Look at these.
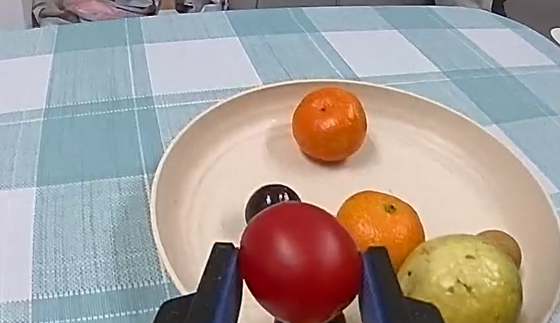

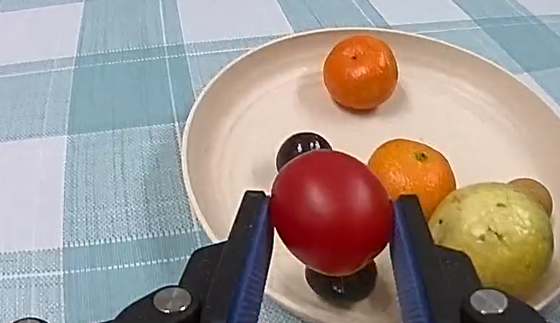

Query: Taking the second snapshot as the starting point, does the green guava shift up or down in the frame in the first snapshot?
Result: down
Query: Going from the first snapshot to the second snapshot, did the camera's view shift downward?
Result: yes
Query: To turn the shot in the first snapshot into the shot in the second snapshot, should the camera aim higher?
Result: no
